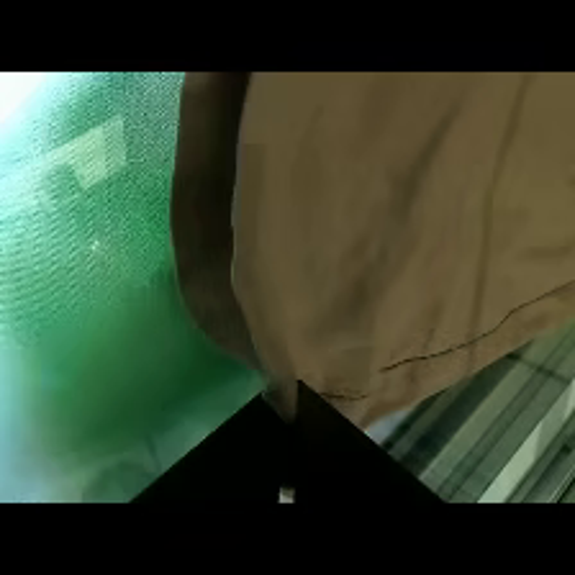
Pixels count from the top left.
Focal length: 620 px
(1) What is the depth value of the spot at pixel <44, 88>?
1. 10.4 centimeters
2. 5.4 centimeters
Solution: 1
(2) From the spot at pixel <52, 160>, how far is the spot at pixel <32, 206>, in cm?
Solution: 0.9 centimeters
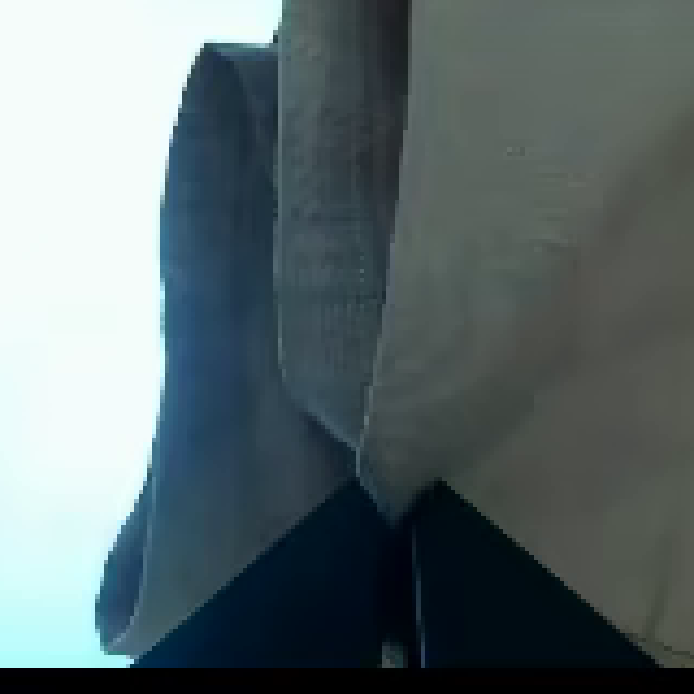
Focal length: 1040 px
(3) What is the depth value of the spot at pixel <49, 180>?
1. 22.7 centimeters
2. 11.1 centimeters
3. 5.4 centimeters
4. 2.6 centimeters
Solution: 1
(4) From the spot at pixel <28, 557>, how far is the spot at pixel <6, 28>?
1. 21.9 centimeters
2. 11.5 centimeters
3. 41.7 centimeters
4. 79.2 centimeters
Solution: 2
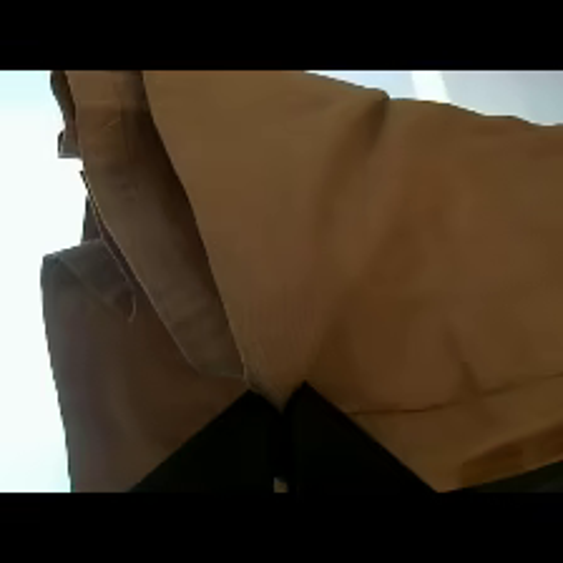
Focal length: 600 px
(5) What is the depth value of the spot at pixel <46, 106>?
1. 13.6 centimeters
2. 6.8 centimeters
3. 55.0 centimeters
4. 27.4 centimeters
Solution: 4
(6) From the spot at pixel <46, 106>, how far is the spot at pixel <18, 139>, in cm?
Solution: 2.0 centimeters
